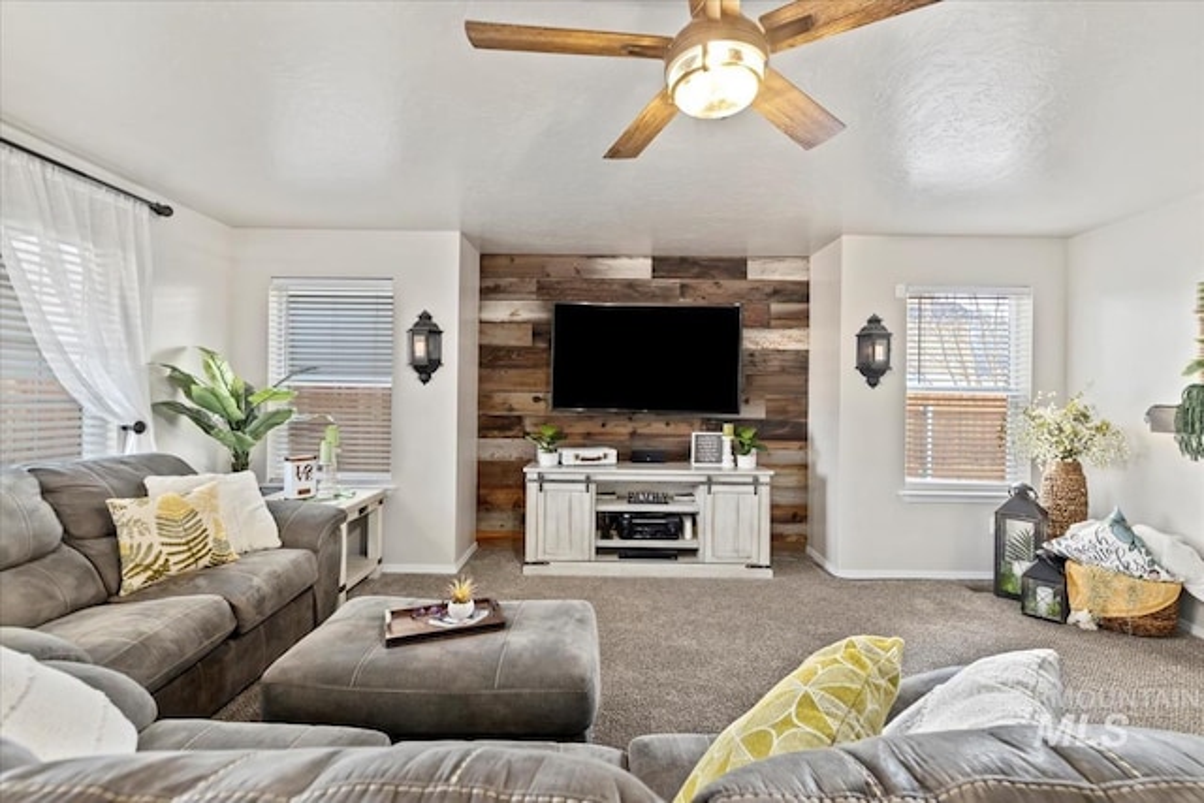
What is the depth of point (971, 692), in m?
0.966
